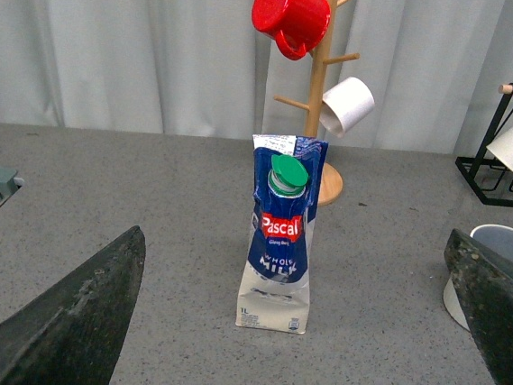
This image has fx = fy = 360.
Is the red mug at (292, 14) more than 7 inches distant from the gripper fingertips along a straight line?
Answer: yes
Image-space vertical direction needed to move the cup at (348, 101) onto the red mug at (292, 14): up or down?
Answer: up
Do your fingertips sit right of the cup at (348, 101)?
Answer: no
